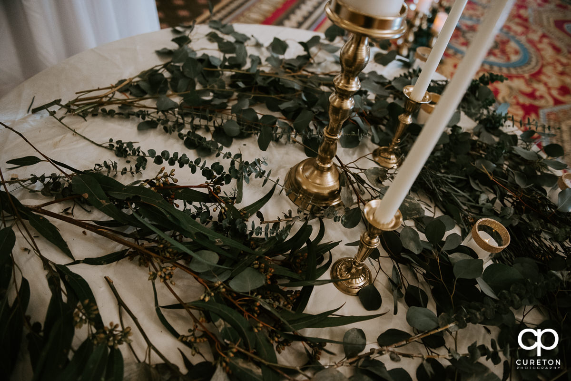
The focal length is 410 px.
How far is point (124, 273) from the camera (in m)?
0.510
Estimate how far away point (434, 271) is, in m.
0.545
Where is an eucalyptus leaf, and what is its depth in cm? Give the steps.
Pixel: (247, 280)
Edge pixels: (228, 285), (265, 275)
Size in pixels = √((265 − 228)² + (285 − 275)²) = 38 px
Physical size ≈ 4.3 cm
Distance from the camera = focal length × physical size ÷ size in pixels = 410 × 4.3 ÷ 38 = 46.4 cm
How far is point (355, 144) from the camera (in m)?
0.694
